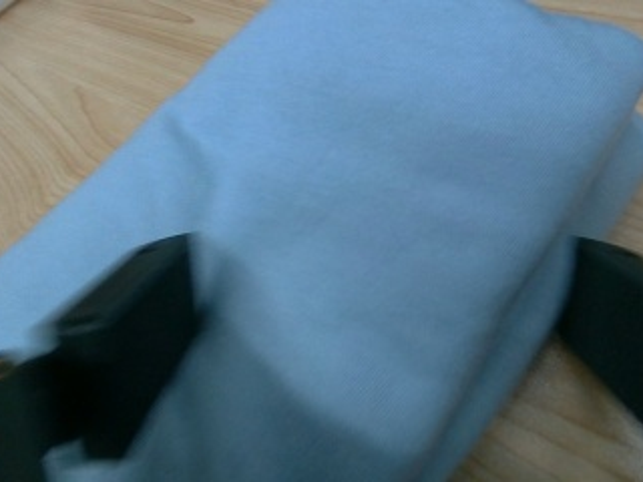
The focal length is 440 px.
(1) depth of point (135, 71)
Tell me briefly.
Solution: 19.9 cm, roughly.
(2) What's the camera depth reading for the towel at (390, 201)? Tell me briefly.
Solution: 7.7 cm or so.
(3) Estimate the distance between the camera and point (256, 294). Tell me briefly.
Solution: Looks like 7.8 cm.
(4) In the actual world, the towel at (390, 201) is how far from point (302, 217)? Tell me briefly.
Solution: About 1.6 cm.
